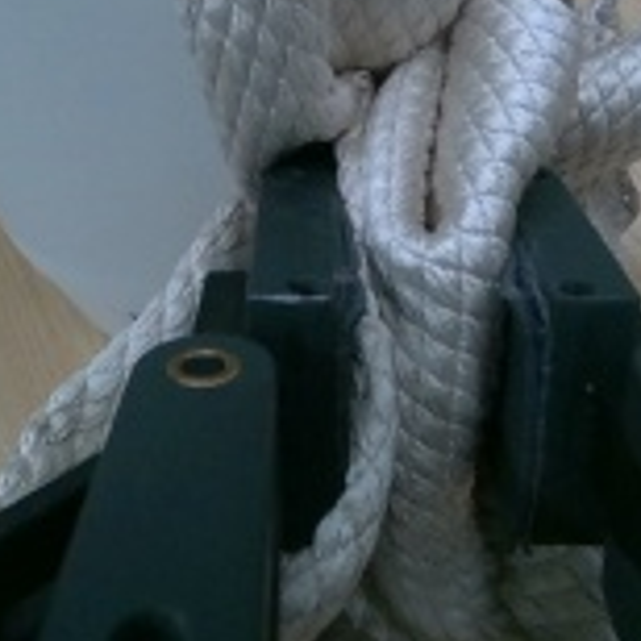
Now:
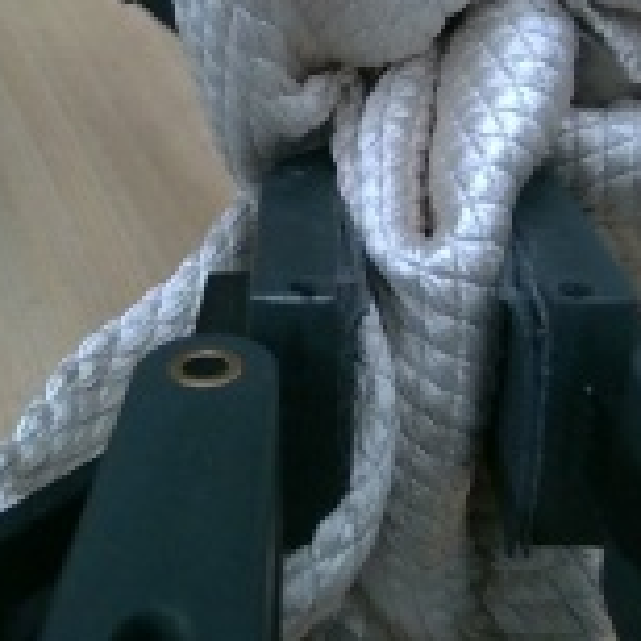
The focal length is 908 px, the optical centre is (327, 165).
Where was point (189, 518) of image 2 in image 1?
on the gripper
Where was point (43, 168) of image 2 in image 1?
out of view
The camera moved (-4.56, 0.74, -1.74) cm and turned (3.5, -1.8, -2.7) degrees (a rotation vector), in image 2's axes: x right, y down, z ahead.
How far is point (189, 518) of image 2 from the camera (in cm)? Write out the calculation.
In image 1: it moves with the camera, so can't triangulate
Estimated depth: about 5.4 cm
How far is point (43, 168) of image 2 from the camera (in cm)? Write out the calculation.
In image 1: out of view, so can't triangulate
Estimated depth: about 22.5 cm
